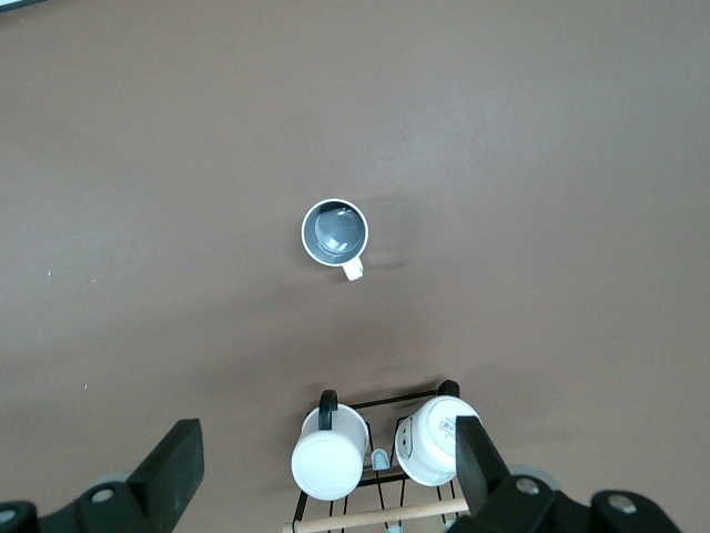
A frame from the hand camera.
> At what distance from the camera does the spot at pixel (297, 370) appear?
I'd estimate 64.7 centimetres.
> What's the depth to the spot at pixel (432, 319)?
Approximately 62.6 centimetres.
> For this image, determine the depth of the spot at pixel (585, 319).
It's about 61.6 centimetres away.
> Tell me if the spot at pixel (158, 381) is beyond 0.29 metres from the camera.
yes
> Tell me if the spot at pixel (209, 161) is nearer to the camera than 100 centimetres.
yes
